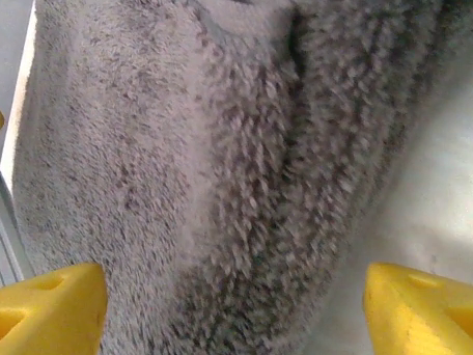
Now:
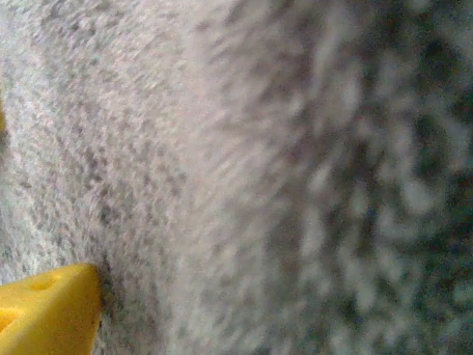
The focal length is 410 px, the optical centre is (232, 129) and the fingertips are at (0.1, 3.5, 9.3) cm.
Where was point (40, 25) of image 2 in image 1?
[105, 88]
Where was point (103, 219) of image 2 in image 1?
[126, 206]
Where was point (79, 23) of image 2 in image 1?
[127, 93]
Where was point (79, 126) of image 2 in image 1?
[119, 149]
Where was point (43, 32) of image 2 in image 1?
[105, 92]
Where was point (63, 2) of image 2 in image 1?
[119, 79]
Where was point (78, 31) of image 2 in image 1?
[126, 98]
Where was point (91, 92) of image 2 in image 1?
[130, 132]
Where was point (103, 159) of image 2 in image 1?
[132, 171]
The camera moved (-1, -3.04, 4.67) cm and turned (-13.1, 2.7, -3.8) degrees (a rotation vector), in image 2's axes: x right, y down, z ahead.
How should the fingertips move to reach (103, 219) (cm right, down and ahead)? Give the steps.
Same point in image 1: (126, 206)
Lens distortion: small
With the camera's turn undone = (126, 206) rotated by (13.1, -2.7, 3.8) degrees = (105, 104)
Parallax in y = 104 - 219 = -115 px
Pixels from centre = 104 - 129 = -25 px
Depth = (focal length × move down - pixels from centre × move ahead) / parallax = (410 × (-3.04) - (-25) × 4.67) / (-115) = (-1246.4 - (-116.75)) / (-115) = -1129.65 / (-115) = 9.8 cm
Right of the camera = (x - centre x) × depth / focal length = (103 - 232) × 9.8 / 410 = -3.1 cm
Down from the camera = (y - centre y) × depth / focal length = (219 - 129) × 9.8 / 410 = 2.2 cm
Offset = (right, down, depth) - fingertips = (-3.1, 2.2, 9.8) - (0.1, 3.5, 9.3) = (-3.2, -1.3, 0.5) cm
Between the fingers? maybe
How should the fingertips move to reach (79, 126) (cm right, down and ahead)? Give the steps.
Same point in image 1: (119, 149)
Lens distortion: small
With the camera's turn undone = (119, 149) rotated by (13.1, -2.7, 3.8) degrees = (98, 46)
Parallax in y = 46 - 126 = -80 px
Pixels from centre = 46 - 129 = -83 px
Depth = (focal length × move down - pixels from centre × move ahead) / parallax = (410 × (-3.04) - (-83) × 4.67) / (-80) = (-1246.4 - (-387.61)) / (-80) = -858.79 / (-80) = 10.7 cm
Right of the camera = (x - centre x) × depth / focal length = (79 - 232) × 10.7 / 410 = -4.0 cm
Down from the camera = (y - centre y) × depth / focal length = (126 - 129) × 10.7 / 410 = -0.1 cm
Offset = (right, down, depth) - fingertips = (-4.0, -0.1, 10.7) - (0.1, 3.5, 9.3) = (-4.1, -3.6, 1.4) cm
Between the fingers? no
